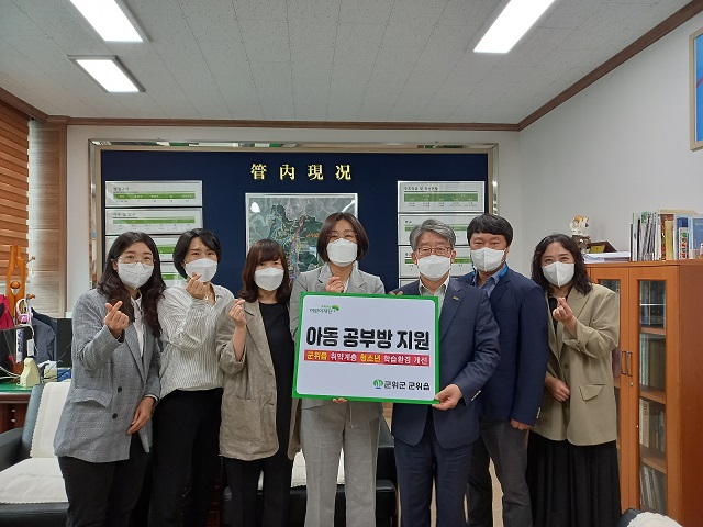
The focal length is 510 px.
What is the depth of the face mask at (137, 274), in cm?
212.0
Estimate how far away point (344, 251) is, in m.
2.208
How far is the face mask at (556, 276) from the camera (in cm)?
230.0
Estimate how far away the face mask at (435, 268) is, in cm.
212.0
